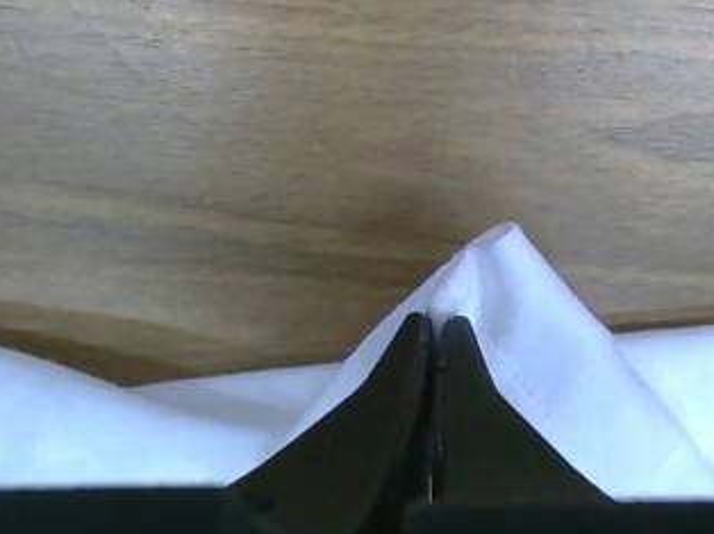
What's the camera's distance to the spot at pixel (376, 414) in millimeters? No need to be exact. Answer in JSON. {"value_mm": 102}
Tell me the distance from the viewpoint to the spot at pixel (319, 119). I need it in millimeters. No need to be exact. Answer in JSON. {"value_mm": 171}
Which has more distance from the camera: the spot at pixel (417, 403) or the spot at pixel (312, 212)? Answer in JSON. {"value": "spot at pixel (312, 212)"}
